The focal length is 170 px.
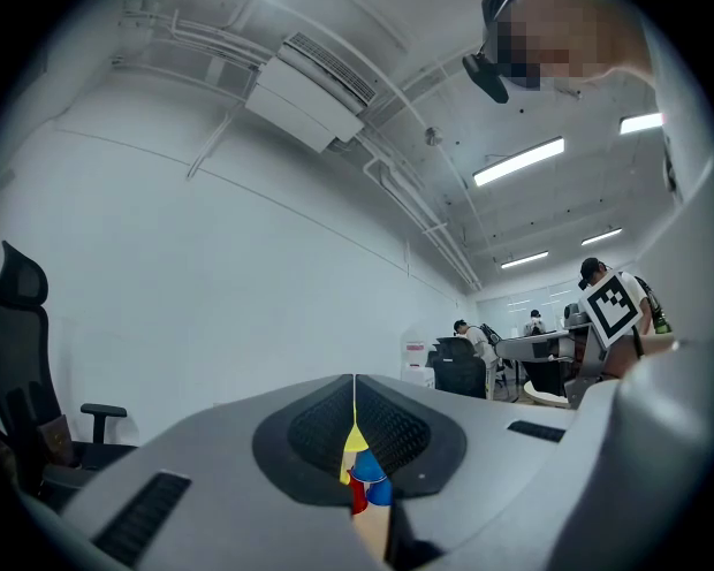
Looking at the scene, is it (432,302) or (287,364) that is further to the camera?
(432,302)

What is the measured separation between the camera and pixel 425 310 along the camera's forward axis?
104.72 inches

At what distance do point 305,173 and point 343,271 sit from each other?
1.088m

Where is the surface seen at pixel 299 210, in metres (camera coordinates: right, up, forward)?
(-0.496, 0.660, 1.408)

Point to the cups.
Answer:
[364, 479]

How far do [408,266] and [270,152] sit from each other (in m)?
2.262

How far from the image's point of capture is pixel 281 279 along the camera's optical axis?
115.9 centimetres

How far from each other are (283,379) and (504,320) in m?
5.674

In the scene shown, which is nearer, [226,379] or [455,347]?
[226,379]

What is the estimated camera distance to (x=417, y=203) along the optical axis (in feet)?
6.638

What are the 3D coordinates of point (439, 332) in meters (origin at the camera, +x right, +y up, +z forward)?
(1.489, -0.843, 2.899)

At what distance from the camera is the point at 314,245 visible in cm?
144.0

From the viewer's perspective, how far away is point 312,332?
122.8cm

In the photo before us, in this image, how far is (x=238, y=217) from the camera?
1020 mm

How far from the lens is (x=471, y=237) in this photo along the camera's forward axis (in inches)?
163.74

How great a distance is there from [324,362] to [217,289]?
2.887 ft

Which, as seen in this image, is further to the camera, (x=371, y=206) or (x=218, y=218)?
(x=371, y=206)

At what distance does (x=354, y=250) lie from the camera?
1785 millimetres
